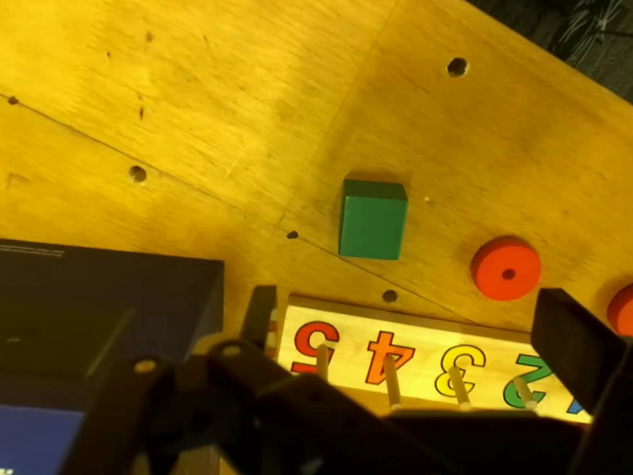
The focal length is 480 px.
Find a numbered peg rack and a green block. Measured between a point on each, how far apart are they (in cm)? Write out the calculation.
Numbered peg rack: at (424, 369), depth ~ 29.5 cm
Green block: at (374, 221), depth ~ 24.0 cm
Difference across the image ~ 9.5 cm
Depth difference = 29.5 - 24.0 = 5.5 cm
Straight-line distance = sqrt(difference across the image**2 + depth difference**2) = sqrt(9.5**2 + 5.5**2) = 11.0 cm
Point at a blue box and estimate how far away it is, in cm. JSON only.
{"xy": [24, 357], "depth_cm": 19.3}
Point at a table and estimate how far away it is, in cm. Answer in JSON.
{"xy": [210, 86], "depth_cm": 24.0}
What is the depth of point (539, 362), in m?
0.290
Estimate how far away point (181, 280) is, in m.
0.259
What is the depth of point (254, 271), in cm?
28.4
